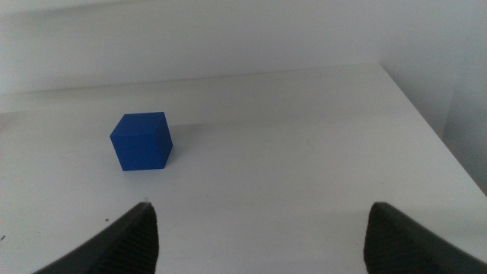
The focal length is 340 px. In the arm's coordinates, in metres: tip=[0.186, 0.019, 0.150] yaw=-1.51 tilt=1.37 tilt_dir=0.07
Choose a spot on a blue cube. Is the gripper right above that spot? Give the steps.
Blue cube: pixel (139, 136)
Going straight down, the gripper lands: below the image
Error right in the image ≈ -0.132 m
Error up in the image ≈ 0.246 m
Image right, in the arm's axes = (cos(yaw), sin(yaw)) = (cos(-1.51), sin(-1.51)) = (0.061, -0.998)
Image up, in the arm's axes = (-sin(yaw), cos(yaw)) = (0.998, 0.061)
Move = error right × image right + error up × image up = -0.132 × (0.061, -0.998) + 0.246 × (0.998, 0.061) = (0.237, 0.147) m
Target = tip + move = (0.186, 0.019) + (0.237, 0.147) = (0.423, 0.166) m
Length of the move = √(0.237² + 0.147²) = 0.279 m
Lined up (within 0.02 m)? 0.279 ≥ 0.02, so no
